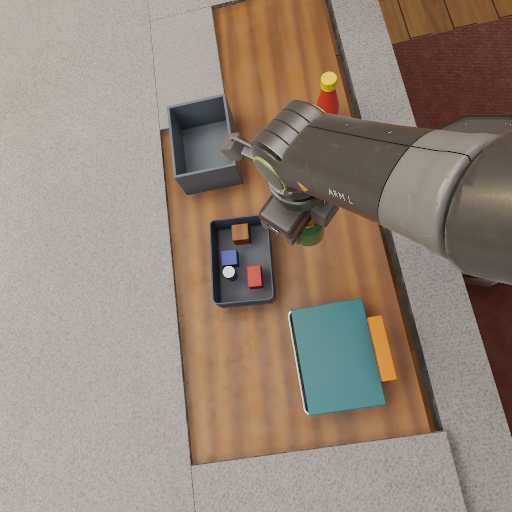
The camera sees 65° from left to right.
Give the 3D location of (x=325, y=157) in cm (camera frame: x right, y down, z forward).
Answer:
(5.0, -7.1, 28.9)

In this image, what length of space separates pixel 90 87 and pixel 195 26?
28.0 cm

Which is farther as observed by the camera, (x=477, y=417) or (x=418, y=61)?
(x=418, y=61)

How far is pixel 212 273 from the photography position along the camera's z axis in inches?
28.36

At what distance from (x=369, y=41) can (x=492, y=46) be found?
1086 mm

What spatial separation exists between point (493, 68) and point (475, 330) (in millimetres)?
1366

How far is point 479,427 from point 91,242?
2.546 feet

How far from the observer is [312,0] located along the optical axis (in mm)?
910

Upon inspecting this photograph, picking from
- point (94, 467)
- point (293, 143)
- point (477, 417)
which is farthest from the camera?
point (94, 467)

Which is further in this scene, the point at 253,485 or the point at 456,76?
the point at 456,76

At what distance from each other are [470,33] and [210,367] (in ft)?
5.655

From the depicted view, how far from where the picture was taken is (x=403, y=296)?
2.454 feet

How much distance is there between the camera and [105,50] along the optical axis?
3.100ft

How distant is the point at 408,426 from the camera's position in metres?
0.654

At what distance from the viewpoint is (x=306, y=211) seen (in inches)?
17.91

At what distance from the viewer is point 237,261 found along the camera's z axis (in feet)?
2.444

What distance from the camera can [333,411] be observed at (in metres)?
0.627

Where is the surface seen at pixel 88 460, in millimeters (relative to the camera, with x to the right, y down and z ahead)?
(-294, 358, 702)

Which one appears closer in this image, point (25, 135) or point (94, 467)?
point (94, 467)

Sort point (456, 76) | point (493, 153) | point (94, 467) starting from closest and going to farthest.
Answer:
point (493, 153), point (94, 467), point (456, 76)

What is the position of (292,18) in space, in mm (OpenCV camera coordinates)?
(82, -537, 905)

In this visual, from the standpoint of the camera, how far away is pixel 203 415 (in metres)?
0.706

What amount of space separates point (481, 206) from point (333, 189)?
11.7cm
